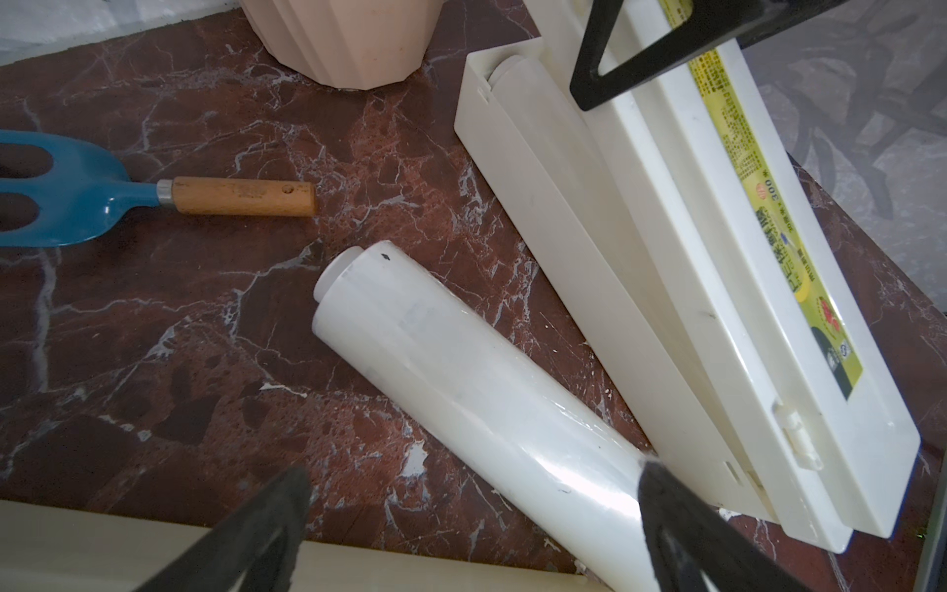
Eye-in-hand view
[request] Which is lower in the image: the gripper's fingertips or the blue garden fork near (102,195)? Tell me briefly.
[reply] In the image, the gripper's fingertips appear lower than the blue garden fork near (102,195).
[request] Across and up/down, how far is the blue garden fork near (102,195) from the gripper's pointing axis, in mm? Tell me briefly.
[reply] Go 218 millimetres to the left and 49 millimetres up.
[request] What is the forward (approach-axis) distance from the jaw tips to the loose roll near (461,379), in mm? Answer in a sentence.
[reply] The axial distance from the jaws to the loose roll near (461,379) is 74 millimetres.
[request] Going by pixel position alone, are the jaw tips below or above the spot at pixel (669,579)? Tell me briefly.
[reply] The jaw tips appear above the spot at pixel (669,579) in the 2D image.
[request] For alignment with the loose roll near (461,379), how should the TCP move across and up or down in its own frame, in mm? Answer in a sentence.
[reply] Move the gripper 5 millimetres to the left and 27 millimetres down.
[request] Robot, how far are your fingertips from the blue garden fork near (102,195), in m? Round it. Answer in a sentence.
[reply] The distance separating the blue garden fork near (102,195) from the fingertips is 0.26 metres.
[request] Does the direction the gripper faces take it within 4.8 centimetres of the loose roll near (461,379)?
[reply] Yep.
